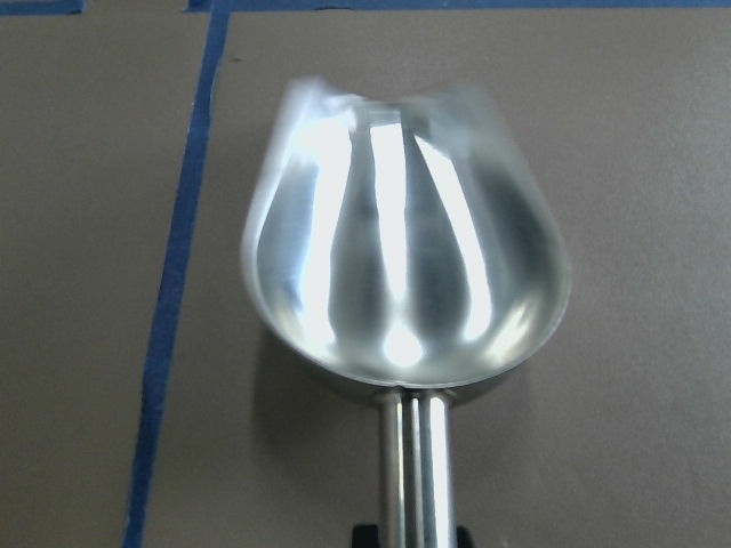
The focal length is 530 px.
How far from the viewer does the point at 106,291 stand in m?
0.211

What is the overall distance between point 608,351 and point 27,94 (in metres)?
0.283

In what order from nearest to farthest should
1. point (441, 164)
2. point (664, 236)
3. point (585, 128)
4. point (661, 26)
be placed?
point (441, 164), point (664, 236), point (585, 128), point (661, 26)

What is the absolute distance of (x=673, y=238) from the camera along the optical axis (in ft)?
0.708

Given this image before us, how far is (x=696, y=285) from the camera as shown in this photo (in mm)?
207

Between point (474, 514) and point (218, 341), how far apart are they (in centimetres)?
11.0

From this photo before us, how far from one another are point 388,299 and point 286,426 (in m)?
0.068

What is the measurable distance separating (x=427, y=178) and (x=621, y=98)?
0.126 m

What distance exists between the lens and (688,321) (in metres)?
0.202

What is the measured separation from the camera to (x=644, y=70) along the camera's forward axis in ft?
0.823

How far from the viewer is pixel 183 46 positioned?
263 mm

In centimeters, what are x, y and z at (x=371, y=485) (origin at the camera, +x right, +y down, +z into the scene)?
(0.2, 7.3, 18.0)

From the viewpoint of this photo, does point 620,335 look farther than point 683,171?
No

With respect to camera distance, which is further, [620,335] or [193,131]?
[193,131]

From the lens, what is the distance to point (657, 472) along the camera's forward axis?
0.180m

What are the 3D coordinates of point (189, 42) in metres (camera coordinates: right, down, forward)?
(-0.089, -0.115, 0.264)

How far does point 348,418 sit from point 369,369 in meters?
0.055

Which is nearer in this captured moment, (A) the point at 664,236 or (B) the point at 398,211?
(B) the point at 398,211

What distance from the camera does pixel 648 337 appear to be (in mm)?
199

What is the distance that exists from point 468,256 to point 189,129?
0.492 ft

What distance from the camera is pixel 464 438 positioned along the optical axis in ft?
0.608

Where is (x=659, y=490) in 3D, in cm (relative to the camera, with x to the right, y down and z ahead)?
(9.9, 7.4, 17.8)

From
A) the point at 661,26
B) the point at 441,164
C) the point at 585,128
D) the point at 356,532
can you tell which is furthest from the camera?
the point at 661,26
